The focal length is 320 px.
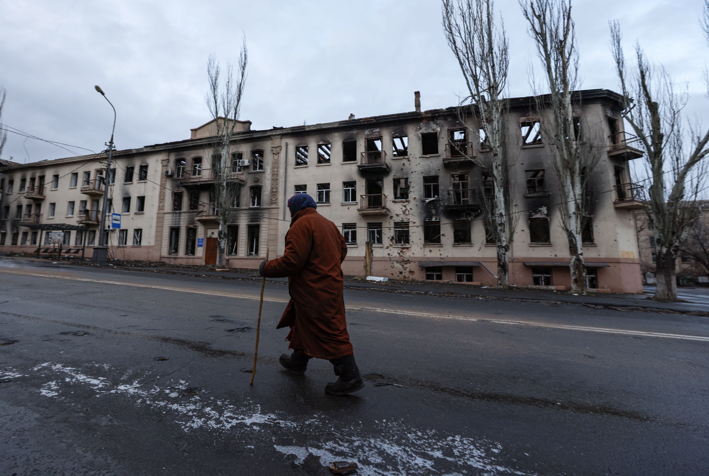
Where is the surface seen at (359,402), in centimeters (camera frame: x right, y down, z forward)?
(4, 131, 255)

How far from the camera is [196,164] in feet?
94.2

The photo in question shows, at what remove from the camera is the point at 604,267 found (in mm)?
19016

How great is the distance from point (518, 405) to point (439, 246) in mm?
19700

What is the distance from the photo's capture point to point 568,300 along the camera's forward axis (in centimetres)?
1162

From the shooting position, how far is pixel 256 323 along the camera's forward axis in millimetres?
5203

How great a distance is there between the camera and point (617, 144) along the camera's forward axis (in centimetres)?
1995

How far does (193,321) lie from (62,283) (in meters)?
6.65

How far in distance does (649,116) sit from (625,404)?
18.9m

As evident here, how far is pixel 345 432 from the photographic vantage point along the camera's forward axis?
6.89ft

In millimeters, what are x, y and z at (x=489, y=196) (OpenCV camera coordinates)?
(8900, -2768, 21141)

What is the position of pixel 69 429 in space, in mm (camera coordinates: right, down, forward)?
(-1788, 1203, 2010)

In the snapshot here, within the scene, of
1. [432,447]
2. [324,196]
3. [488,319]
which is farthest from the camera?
[324,196]

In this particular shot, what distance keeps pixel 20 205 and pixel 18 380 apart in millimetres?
50360

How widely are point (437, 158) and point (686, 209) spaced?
42.7 ft

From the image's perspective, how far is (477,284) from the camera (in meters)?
19.9

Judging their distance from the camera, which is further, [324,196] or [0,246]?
[0,246]

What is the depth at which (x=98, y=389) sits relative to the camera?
8.57ft

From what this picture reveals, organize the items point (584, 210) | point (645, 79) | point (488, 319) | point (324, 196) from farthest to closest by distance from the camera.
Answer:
1. point (324, 196)
2. point (584, 210)
3. point (645, 79)
4. point (488, 319)

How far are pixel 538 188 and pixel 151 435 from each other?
23195mm

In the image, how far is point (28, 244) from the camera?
35406 millimetres

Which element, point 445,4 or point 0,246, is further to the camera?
point 0,246
